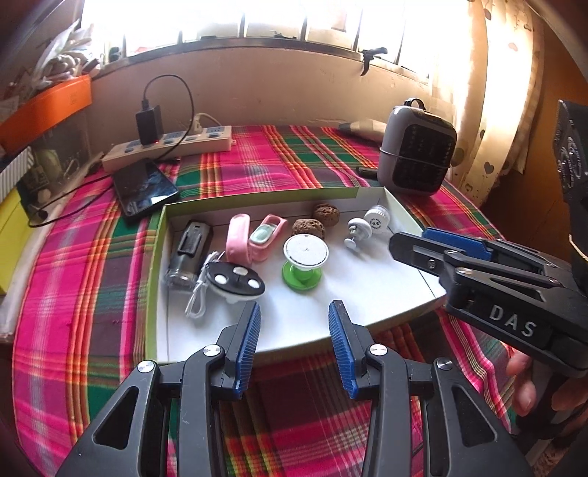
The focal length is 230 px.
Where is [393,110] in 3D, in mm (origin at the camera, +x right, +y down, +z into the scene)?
(134, -187, 240)

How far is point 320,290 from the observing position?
7.20 inches

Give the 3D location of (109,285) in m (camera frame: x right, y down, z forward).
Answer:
(-0.172, 0.033, 0.158)

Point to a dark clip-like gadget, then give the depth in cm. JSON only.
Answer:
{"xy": [189, 250], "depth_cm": 16.7}

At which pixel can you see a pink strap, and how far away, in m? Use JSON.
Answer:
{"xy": [236, 236], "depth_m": 0.181}

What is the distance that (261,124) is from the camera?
0.483 meters

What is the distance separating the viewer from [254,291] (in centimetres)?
15.0

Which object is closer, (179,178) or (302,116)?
(179,178)

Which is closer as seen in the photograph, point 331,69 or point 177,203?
point 177,203

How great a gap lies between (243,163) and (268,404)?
0.313 m

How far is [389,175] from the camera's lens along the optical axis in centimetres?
28.5

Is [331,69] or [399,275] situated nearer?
[399,275]

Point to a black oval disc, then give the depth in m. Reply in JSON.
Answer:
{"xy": [235, 281], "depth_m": 0.156}

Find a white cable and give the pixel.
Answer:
(198, 293)

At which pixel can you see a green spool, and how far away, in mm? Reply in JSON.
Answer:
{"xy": [304, 258], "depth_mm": 162}

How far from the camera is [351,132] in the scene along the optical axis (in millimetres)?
453

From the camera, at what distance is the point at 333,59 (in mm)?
392

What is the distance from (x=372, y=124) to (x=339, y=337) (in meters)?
0.486

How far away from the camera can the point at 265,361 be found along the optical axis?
0.125 m

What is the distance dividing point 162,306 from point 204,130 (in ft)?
1.119

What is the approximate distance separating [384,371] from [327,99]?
0.585 meters

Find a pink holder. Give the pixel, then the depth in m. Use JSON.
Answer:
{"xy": [266, 235], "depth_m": 0.188}

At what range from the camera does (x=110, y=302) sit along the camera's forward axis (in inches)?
5.78
